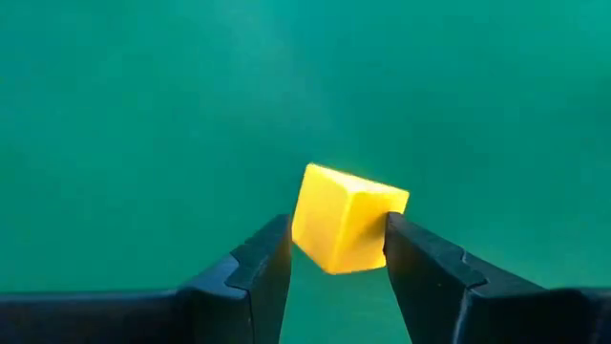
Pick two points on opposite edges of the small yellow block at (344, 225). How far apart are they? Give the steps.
True span ≈ 3.4 cm
Edge pixels: (331, 274), (358, 177)
Span in the image = √((358 − 331)² + (274 − 177)²) = 101 px
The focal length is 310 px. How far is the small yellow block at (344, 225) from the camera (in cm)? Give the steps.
Distance from the camera = focal length × true span ÷ span in the image = 310 × 3.4 ÷ 101 = 10.4 cm
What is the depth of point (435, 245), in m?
0.078
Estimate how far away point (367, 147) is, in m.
0.112
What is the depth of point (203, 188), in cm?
12.9
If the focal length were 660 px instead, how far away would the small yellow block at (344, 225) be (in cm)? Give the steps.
Distance from the camera = focal length × true span ÷ span in the image = 660 × 3.4 ÷ 101 = 22.2 cm
